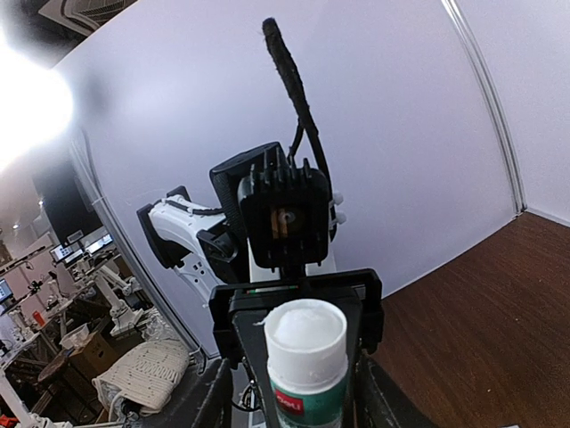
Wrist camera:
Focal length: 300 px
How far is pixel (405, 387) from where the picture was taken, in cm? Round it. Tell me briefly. 43 cm or so.
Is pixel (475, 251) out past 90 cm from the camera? no
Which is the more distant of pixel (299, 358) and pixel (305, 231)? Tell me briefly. Pixel (305, 231) is more distant.
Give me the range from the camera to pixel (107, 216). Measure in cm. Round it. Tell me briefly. Somewhere near 66 cm.
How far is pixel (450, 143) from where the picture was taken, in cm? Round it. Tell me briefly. Somewhere near 67 cm.
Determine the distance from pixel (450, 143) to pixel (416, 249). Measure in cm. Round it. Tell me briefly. Looks like 28 cm.
